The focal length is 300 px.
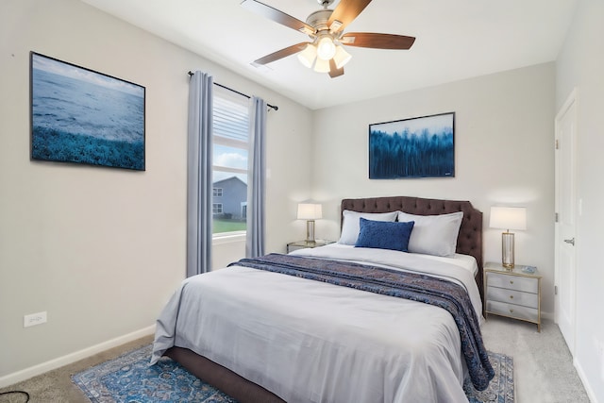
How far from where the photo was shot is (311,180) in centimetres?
495

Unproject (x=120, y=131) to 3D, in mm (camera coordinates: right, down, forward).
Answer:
(-1553, -597, 2570)

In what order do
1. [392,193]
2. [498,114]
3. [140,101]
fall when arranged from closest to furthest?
[140,101], [498,114], [392,193]

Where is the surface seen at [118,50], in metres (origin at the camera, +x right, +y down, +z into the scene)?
(-1.57, -1.29, 2.57)

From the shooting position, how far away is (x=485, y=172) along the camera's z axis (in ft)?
11.6

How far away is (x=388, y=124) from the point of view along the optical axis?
13.8 feet

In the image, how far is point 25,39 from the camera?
208 cm

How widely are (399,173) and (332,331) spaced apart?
10.0ft

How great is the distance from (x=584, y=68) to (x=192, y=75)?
330cm

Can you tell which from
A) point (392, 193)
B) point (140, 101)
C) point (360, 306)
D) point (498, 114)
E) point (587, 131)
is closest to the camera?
point (360, 306)

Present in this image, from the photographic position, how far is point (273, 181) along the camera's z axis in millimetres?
4230

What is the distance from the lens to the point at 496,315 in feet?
10.7

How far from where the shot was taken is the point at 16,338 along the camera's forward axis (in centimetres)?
205

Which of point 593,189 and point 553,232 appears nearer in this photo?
point 593,189

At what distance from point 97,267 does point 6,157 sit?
1.00 m

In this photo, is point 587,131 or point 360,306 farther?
point 587,131

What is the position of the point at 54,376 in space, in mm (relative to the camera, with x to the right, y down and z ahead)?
(-1746, 1231, 2119)

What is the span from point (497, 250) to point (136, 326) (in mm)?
3850

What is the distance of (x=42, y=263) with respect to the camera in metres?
2.18

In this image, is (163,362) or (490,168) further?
(490,168)

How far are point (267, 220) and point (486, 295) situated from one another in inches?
106

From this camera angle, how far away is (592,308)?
74.5 inches

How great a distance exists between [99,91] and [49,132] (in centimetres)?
51
